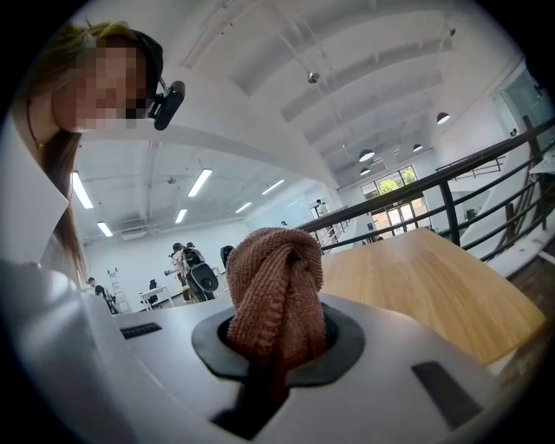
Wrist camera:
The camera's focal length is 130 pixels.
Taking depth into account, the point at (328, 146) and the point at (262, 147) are 4.36m apart.
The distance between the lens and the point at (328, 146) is 4.80m.
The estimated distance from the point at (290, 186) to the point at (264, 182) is 1.39m.
